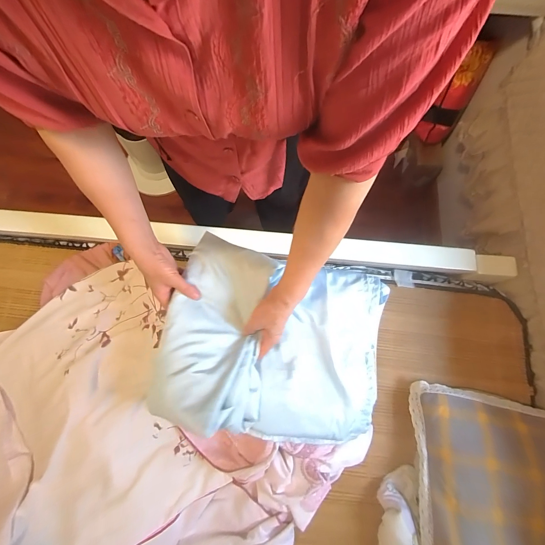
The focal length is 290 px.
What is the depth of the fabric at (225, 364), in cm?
49.9
